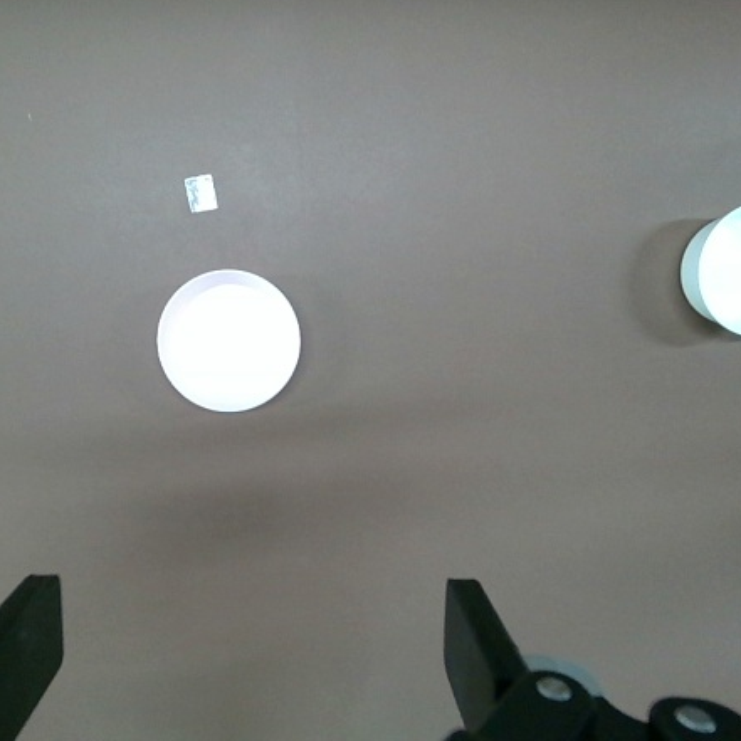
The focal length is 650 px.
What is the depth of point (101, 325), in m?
0.581
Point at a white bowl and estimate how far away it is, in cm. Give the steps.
Pixel: (227, 328)
Edges: (157, 340), (299, 340)
Size in the image = 299 − 157 = 142 px
True size ≈ 12.5 cm
Distance from the camera = focal length × true size / size in the image = 650 × 12.5 / 142 = 57.2 cm
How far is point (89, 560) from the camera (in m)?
0.609
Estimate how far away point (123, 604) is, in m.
0.616
